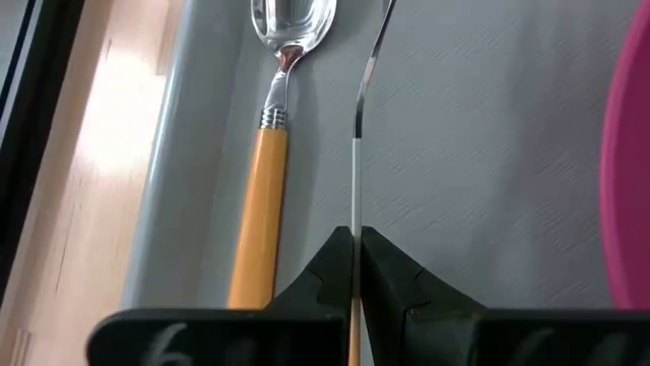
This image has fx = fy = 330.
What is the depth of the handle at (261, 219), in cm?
12.8
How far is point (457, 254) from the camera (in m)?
0.110
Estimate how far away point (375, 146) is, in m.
0.122
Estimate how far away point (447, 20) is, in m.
0.120
